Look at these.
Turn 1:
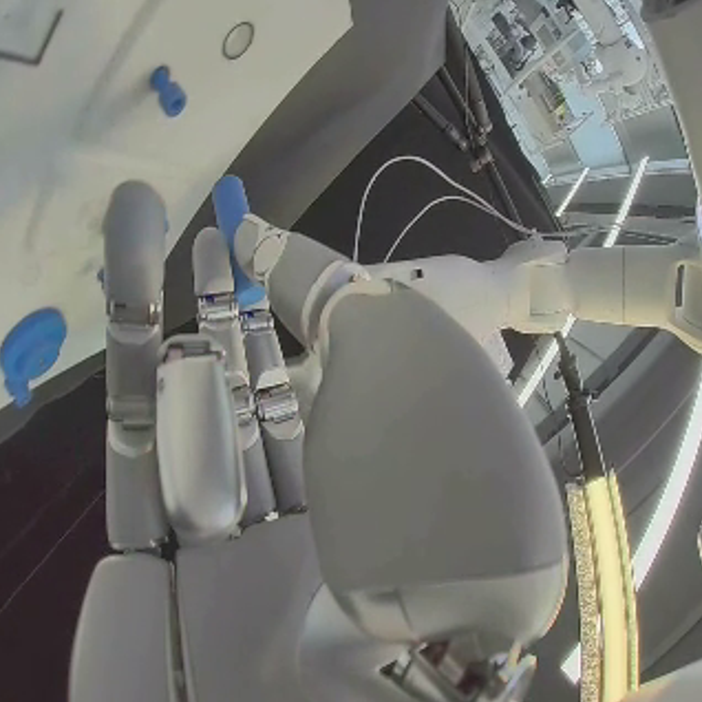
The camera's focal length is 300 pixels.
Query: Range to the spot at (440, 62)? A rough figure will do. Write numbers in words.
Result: forty-seven centimetres
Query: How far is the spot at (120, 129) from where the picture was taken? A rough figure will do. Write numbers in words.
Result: eleven centimetres
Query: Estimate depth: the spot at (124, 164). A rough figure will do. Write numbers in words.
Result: thirteen centimetres
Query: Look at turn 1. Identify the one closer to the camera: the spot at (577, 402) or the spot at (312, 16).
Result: the spot at (312, 16)
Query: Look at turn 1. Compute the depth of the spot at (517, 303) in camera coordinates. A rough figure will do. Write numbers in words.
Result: thirty-nine centimetres
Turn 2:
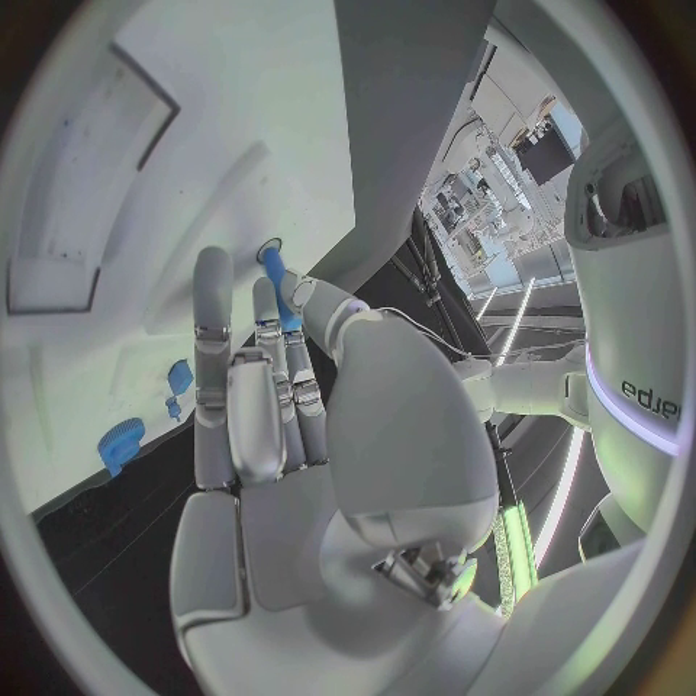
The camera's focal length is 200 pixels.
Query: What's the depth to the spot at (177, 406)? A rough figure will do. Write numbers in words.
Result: sixteen centimetres
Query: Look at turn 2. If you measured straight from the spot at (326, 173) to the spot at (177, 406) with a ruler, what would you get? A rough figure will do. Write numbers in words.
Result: twenty-two centimetres
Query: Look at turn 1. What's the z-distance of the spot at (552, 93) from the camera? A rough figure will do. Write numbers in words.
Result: two hundred twenty-six centimetres
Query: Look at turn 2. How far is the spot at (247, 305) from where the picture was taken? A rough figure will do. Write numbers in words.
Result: seventeen centimetres
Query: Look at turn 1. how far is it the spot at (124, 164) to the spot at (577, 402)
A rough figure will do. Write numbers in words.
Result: seventy-seven centimetres
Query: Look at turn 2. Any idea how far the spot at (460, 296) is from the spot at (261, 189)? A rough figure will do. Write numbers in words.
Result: one hundred sixty-six centimetres
